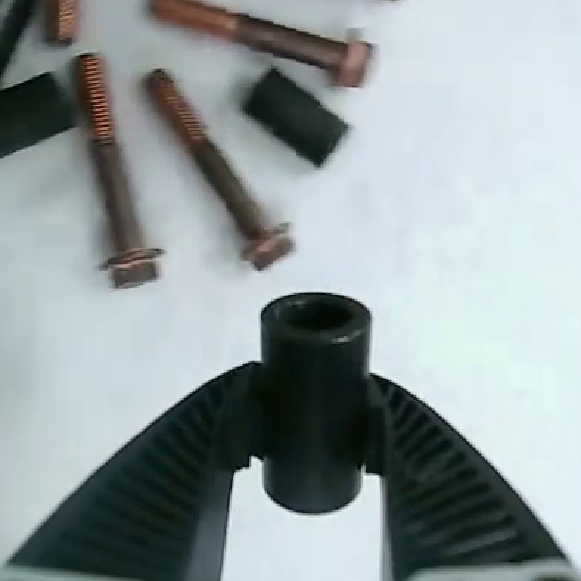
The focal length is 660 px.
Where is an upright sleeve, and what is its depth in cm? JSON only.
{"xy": [316, 347], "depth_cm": 12.2}
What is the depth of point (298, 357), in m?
0.123
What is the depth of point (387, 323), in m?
0.237
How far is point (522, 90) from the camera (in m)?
0.240
